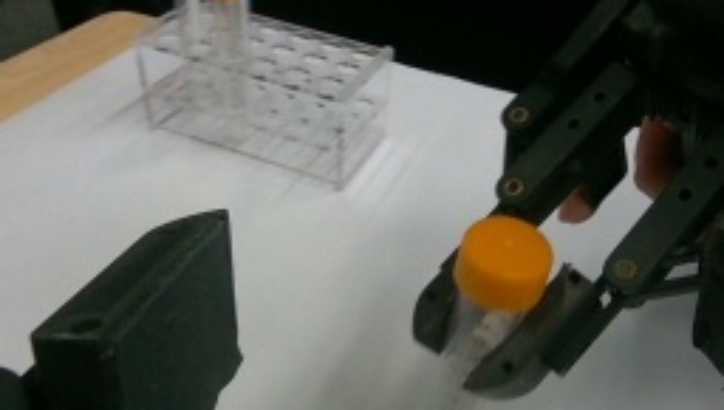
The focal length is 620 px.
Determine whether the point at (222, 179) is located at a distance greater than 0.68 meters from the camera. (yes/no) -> no
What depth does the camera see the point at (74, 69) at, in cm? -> The point at (74, 69) sits about 56.0 centimeters away.
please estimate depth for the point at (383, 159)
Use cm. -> I'd say 45.3 centimeters.
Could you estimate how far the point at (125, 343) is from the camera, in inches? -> It's about 2.9 inches away.
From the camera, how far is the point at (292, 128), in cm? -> Somewhere near 42.3 centimeters.
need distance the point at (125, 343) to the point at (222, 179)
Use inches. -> That's roughly 14.1 inches.
